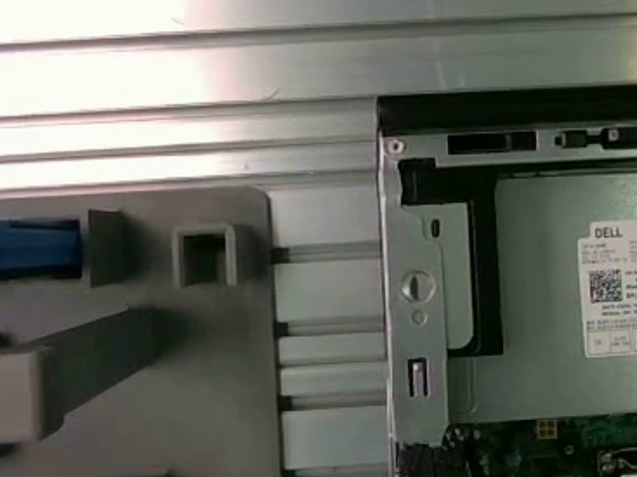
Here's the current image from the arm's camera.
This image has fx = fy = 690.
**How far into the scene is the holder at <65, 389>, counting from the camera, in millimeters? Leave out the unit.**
260

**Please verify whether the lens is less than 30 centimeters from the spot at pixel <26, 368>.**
yes

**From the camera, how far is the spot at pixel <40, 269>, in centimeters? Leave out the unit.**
31.0

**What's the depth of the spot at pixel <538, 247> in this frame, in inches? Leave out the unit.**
8.2

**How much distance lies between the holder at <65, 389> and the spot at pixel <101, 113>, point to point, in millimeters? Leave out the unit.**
175

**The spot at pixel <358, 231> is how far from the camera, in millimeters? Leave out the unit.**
372

